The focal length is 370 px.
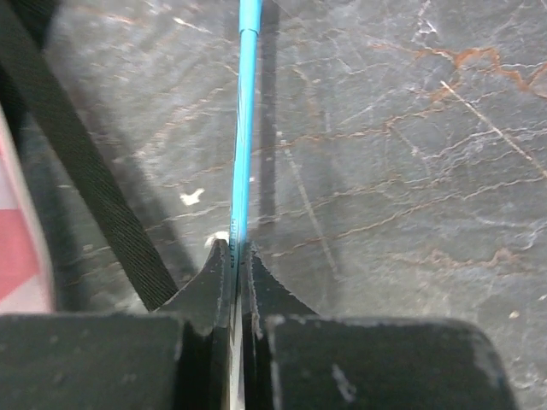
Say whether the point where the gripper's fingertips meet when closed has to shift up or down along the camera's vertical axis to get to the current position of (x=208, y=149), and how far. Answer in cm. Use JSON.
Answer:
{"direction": "up", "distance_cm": 4.4}

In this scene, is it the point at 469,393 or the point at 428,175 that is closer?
the point at 469,393

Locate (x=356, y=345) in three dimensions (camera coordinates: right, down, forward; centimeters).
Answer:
(0.7, 1.2, 3.3)

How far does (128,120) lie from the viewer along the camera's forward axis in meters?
0.187

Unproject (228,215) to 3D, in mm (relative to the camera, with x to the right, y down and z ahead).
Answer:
(-22, 5, 174)

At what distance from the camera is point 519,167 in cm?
15.4

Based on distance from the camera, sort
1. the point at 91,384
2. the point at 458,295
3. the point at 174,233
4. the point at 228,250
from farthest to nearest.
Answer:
the point at 174,233, the point at 458,295, the point at 228,250, the point at 91,384

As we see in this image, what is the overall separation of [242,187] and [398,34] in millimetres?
96

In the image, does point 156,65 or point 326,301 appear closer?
point 326,301

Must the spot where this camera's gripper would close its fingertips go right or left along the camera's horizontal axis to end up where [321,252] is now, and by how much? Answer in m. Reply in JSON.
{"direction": "right", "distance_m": 0.035}

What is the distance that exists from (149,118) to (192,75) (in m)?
0.031

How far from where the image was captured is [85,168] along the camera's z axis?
17.6 cm

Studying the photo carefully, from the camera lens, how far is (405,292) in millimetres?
158

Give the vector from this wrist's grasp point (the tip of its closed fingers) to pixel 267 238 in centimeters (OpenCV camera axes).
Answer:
(1.1, -0.2, 2.1)

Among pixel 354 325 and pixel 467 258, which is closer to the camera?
pixel 354 325

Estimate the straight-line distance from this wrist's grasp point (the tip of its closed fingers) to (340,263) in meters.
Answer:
0.046

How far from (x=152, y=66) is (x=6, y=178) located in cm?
8.9

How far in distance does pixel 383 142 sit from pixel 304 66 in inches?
1.97

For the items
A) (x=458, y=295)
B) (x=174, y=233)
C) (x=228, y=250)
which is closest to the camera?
(x=228, y=250)

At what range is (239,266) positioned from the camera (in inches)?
4.67

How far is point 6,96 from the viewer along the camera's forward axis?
19.6 centimetres

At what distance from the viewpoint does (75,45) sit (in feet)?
0.641

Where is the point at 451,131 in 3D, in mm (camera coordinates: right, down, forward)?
(73, -30, 159)

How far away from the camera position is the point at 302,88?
0.171m

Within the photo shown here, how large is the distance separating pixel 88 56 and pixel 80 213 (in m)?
0.086

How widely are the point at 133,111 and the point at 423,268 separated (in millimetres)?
156

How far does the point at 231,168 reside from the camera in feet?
0.574
